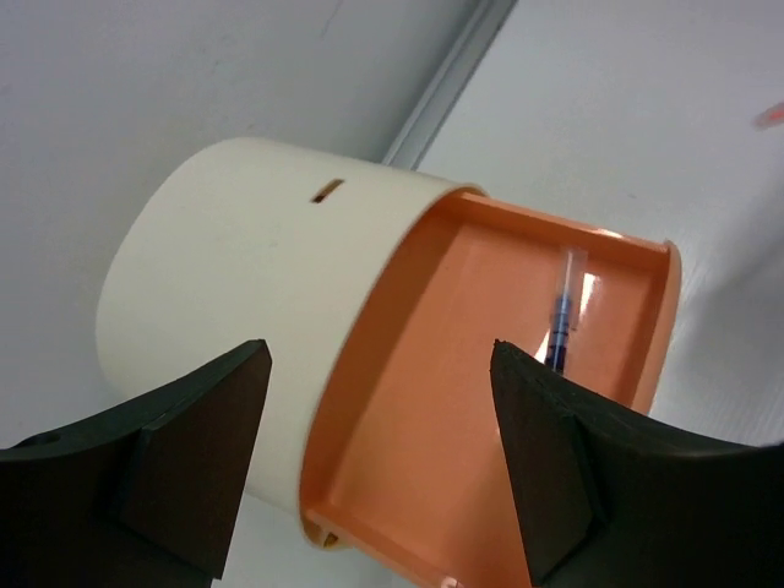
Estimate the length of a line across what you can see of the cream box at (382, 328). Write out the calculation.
Physical size ≈ 20.3 cm
Opposite edges: (319, 547), (426, 176)
Apparent size = √((426 − 319)² + (547 − 176)²) = 386 px
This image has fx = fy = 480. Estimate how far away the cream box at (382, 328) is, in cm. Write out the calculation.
Distance = focal length × physical size ÷ apparent size = 480 × 20.3 ÷ 386 = 25.2 cm
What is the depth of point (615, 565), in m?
0.07
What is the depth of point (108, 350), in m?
0.28
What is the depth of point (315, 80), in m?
0.46
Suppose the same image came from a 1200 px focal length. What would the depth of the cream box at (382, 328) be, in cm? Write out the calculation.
Distance = focal length × physical size ÷ apparent size = 1200 × 20.3 ÷ 386 = 63.1 cm
